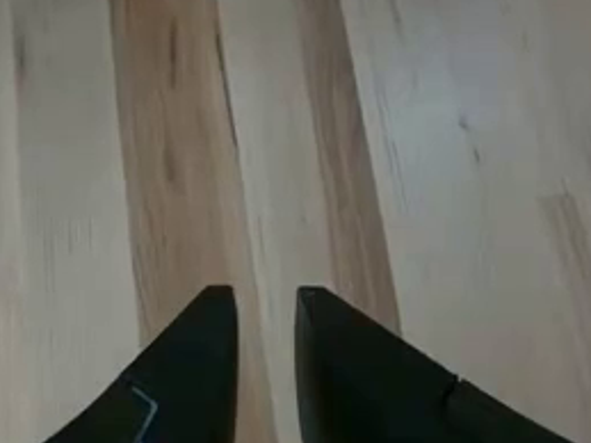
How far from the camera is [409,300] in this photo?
235 mm

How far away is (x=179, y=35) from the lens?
0.886 ft

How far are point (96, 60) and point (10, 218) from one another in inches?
2.72

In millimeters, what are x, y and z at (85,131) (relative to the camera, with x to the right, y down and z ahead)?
(-80, -34, 272)

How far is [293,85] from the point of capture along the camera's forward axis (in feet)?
0.841

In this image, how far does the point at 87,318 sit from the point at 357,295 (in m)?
0.095

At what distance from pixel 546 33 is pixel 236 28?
10.4 cm

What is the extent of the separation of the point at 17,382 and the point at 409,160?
15.8 centimetres

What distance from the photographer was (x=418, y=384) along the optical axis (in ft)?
0.249

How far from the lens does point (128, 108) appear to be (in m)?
0.269

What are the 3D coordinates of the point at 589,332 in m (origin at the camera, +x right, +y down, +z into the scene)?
(0.083, 0.031, 0.222)

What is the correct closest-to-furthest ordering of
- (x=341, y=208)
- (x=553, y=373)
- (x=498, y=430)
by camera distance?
(x=498, y=430) < (x=553, y=373) < (x=341, y=208)

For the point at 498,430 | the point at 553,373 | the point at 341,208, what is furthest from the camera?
the point at 341,208

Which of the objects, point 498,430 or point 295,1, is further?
point 295,1

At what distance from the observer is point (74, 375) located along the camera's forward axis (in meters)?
0.255

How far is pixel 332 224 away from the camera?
245 millimetres

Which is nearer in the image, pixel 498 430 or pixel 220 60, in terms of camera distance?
pixel 498 430

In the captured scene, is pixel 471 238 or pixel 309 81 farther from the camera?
pixel 309 81

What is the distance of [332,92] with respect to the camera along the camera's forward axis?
0.829 feet

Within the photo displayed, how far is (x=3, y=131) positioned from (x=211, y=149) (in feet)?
0.291

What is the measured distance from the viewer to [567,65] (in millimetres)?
237

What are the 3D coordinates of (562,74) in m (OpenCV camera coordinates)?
(0.082, -0.046, 0.237)

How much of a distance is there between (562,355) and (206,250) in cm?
11.4
